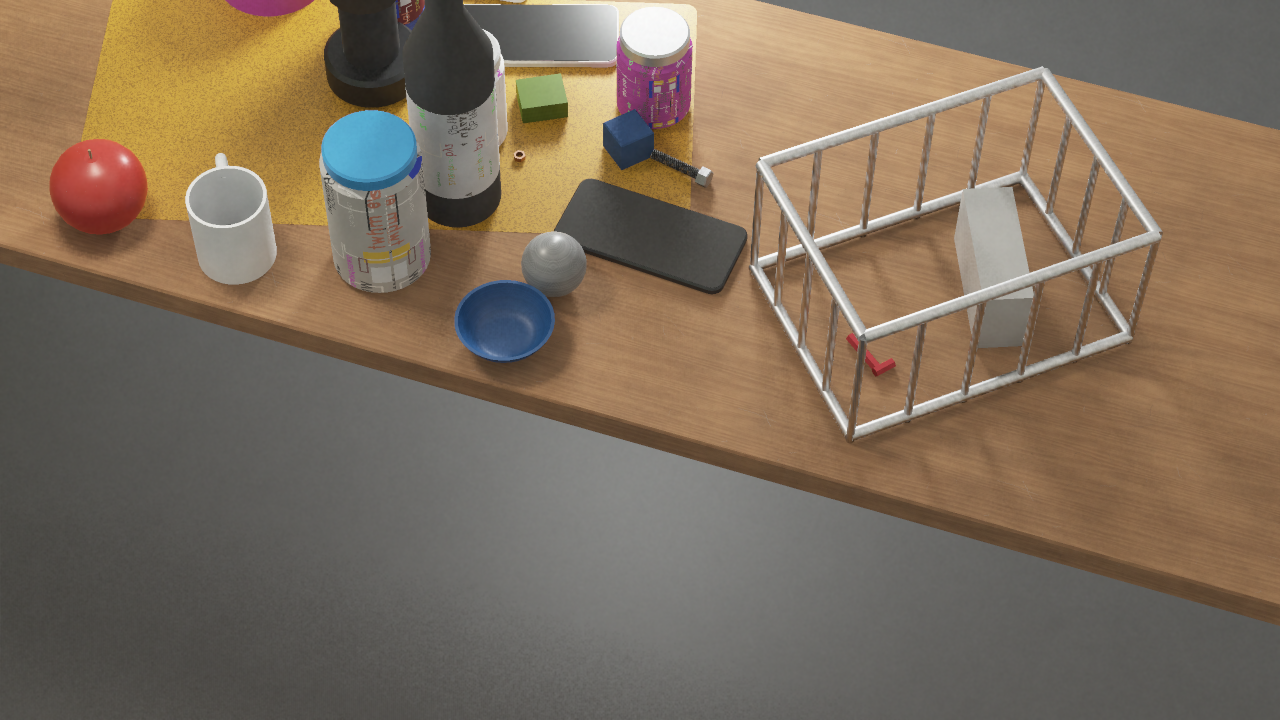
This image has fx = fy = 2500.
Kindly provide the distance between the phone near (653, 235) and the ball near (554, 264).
Approximately 0.12 metres
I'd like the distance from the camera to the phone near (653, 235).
Approximately 2.21 metres
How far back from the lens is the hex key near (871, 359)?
Approximately 2.13 metres
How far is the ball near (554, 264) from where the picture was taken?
Approximately 2.13 metres
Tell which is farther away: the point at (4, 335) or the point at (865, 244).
The point at (4, 335)
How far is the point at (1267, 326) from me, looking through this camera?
Approximately 2.17 metres
